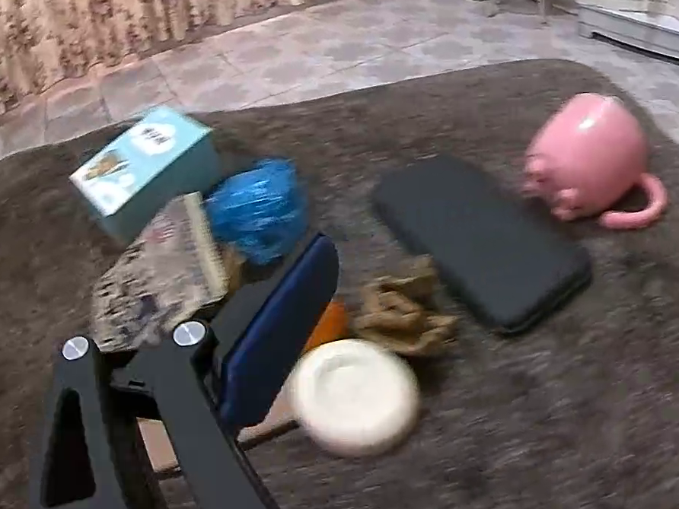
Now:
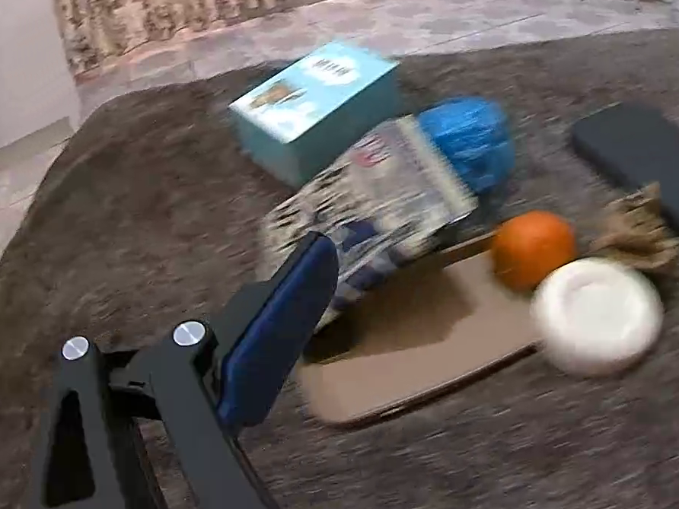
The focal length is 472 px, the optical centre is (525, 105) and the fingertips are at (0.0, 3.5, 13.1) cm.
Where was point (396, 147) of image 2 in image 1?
[180, 224]
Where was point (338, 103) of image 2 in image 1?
[152, 174]
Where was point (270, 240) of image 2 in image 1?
[96, 308]
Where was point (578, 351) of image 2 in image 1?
[323, 434]
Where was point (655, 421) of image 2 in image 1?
[410, 505]
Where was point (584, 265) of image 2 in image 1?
[345, 345]
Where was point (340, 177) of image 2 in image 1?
[140, 252]
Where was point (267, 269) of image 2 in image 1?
[96, 333]
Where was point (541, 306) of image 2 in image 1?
[295, 385]
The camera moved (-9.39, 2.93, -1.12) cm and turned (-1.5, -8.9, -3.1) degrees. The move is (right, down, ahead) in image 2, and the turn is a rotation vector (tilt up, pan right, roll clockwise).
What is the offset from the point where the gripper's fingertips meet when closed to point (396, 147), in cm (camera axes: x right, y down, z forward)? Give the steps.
In image 1: (180, 224)
Lens distortion: too large to triangulate
Depth ≈ 24.5 cm
Right of the camera ≈ -6.9 cm
Down from the camera ≈ 2.2 cm
Offset = (right, down, depth) - fingertips = (-6.9, 2.2, 24.5) - (0.0, 3.5, 13.1) = (-6.9, -1.3, 11.4) cm
Between the fingers? no
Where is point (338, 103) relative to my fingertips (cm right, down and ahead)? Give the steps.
In image 1: (152, 174)
Lens distortion: too large to triangulate
Depth ≈ 29.6 cm
Right of the camera ≈ -12.5 cm
Down from the camera ≈ -0.2 cm
Offset = (right, down, depth) - fingertips = (-12.5, -0.2, 29.6) - (0.0, 3.5, 13.1) = (-12.5, -3.7, 16.5) cm
Between the fingers? no
